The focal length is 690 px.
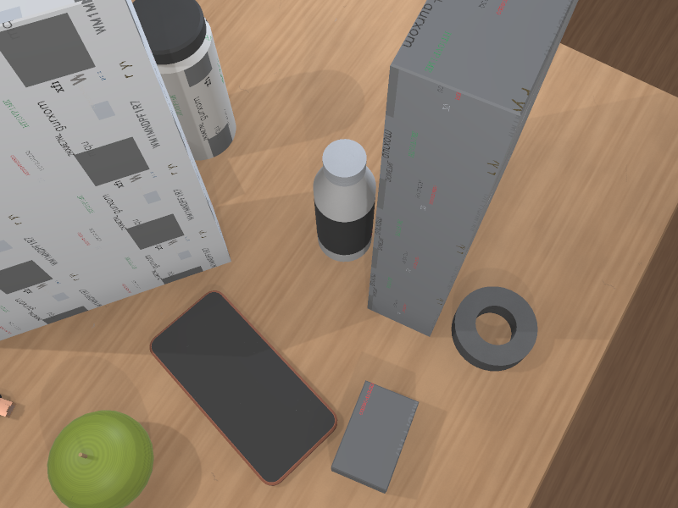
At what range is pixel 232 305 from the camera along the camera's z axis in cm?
55.9

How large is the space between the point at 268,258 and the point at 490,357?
199mm

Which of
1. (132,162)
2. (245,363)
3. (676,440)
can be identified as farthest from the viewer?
(676,440)

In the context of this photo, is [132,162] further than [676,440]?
No

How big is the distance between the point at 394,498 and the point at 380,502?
1.0 centimetres

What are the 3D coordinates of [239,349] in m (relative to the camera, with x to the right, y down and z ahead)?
(-0.078, 0.075, 0.544)

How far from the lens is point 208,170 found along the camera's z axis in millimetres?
615

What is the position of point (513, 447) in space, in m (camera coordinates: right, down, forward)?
(0.132, 0.146, 0.521)

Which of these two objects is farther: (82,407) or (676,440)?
(676,440)

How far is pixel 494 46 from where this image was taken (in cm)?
27.8

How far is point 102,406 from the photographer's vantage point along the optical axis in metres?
0.535

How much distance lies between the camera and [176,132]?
0.396m

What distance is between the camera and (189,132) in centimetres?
57.1

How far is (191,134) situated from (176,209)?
0.123 m

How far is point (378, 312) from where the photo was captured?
1.837 feet

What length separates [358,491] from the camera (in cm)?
51.0

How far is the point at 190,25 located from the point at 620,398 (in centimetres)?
100.3

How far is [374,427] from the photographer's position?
0.499 m

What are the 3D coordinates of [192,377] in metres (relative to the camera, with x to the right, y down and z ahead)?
(-0.113, 0.096, 0.535)

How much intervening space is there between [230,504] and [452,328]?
0.708 ft

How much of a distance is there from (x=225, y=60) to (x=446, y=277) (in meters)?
0.350

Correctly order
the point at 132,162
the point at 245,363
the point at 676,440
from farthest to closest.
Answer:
the point at 676,440 > the point at 245,363 > the point at 132,162
